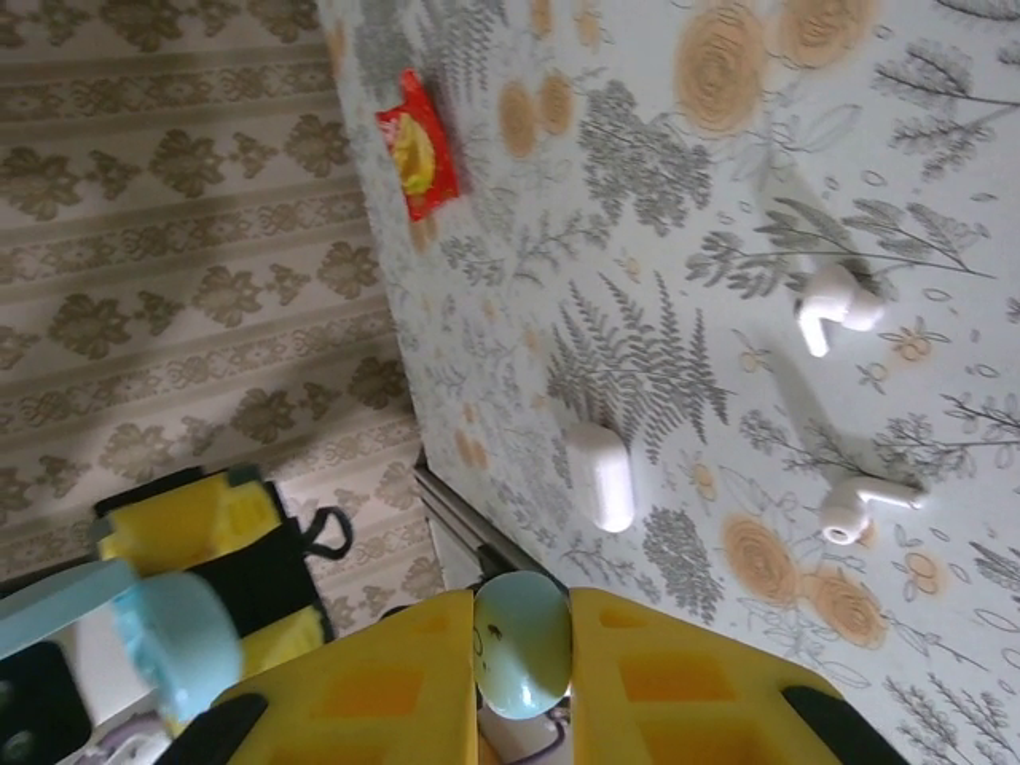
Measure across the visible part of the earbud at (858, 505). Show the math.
Real size ~ 2.7 cm
Opposite edges: (821, 527), (898, 484)
Size in the image = sqrt((898 - 821)**2 + (527 - 484)**2) = 88 px
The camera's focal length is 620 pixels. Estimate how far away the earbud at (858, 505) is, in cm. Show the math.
Distance = focal length * real size / size in the image = 620 * 2.7 / 88 = 19.0 cm
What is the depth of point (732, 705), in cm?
6.0
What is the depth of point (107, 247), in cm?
62.9
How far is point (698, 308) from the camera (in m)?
0.254
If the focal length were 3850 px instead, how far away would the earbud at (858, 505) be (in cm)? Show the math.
Distance = focal length * real size / size in the image = 3850 * 2.7 / 88 = 118.1 cm
